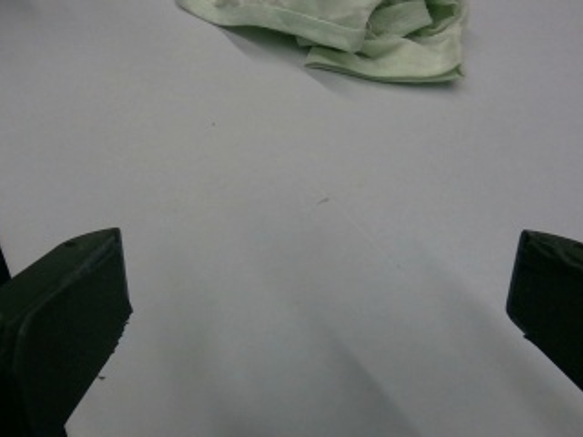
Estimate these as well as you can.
Could you figure out which of the spot at (436, 19) and the cloth at (354, 30) is farther away? Reply in plain English. From the camera's viewpoint, the farther of the spot at (436, 19) and the cloth at (354, 30) is the spot at (436, 19).
distance from the spot at (367, 230) to the cloth at (354, 30)? Reply in plain English. The distance separating the spot at (367, 230) and the cloth at (354, 30) is roughly 11.8 cm.
I'm trying to figure out if the spot at (208, 359) or the spot at (225, 197) is closer to the camera. Which? Reply in plain English. Between the spot at (208, 359) and the spot at (225, 197), the one closer to the camera is the spot at (208, 359).
Find the real distance, not the image one, between the spot at (225, 197) and the spot at (436, 19). Reply in plain English. The distance separating the spot at (225, 197) and the spot at (436, 19) is roughly 19.1 cm.
In three-dimensional space, how far apart are the spot at (208, 359) and the spot at (286, 314)? Reply in plain English. The real-world distance between the spot at (208, 359) and the spot at (286, 314) is approximately 3.1 cm.
How far back from the lens is the spot at (367, 230)? Reply in plain English. In this image, the depth of the spot at (367, 230) is roughly 16.7 cm.
depth from camera for the spot at (296, 335)
Reply in plain English. The spot at (296, 335) lies at roughly 13.7 cm from the camera.
Can you measure the spot at (296, 335) to the spot at (472, 237)? Reply in plain English. The Euclidean distance from the spot at (296, 335) to the spot at (472, 237) measures 8.7 cm.
